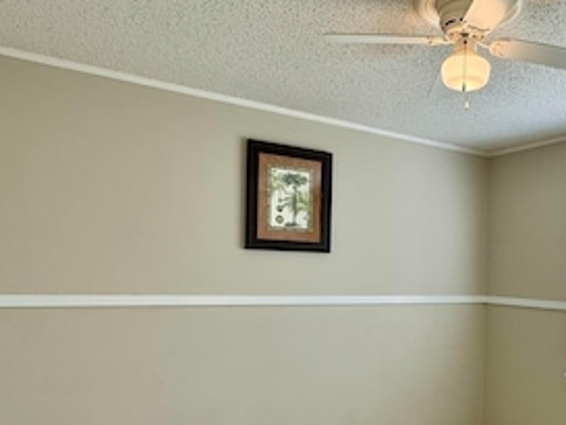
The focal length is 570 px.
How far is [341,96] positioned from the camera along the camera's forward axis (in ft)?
11.3

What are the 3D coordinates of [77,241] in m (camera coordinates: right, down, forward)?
(-1.02, 0.18, 3.27)

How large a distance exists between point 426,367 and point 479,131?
1.82m

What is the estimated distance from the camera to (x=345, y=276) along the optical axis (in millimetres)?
3935

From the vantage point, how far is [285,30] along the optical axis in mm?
2611

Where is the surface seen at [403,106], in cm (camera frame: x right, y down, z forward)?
(76, -65, 352)

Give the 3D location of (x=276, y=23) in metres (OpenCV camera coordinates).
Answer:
(0.00, -0.78, 2.56)

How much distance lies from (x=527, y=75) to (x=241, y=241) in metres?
1.93

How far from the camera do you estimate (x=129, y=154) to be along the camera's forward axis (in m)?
3.42

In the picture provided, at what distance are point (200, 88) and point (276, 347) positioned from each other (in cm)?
163

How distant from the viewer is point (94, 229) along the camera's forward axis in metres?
3.31

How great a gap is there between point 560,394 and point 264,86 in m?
2.86

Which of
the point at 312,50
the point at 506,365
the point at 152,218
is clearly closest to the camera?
the point at 312,50

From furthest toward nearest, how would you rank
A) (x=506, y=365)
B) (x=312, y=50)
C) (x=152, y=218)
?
(x=506, y=365), (x=152, y=218), (x=312, y=50)

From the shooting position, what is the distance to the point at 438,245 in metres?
4.28

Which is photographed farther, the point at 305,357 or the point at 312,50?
the point at 305,357

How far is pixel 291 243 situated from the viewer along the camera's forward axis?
3759 millimetres

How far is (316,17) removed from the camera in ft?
8.07

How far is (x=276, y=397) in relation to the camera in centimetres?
365

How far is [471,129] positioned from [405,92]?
911 mm

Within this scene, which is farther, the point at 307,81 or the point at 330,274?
the point at 330,274

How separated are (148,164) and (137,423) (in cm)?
144

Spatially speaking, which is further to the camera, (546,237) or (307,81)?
(546,237)
